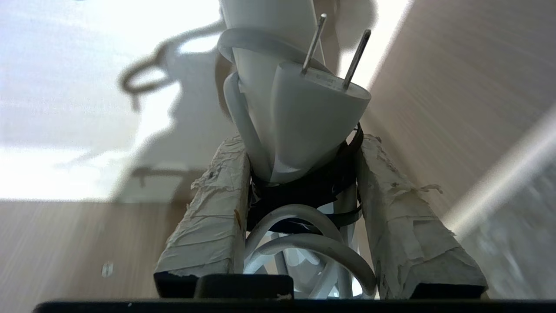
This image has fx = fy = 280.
does the spot at (531, 156) exceed 0.4 m in distance from the camera
(Y/N)
N

How far from the camera would you say the spot at (479, 247) is? Answer in m. Just the number.
0.234

Tell me the distance from the camera to the spot at (494, 160). Answer in m. Just the number.
0.223

How far does the camera sit from the spot at (460, 177)? Answer in m. Just the number.
0.251

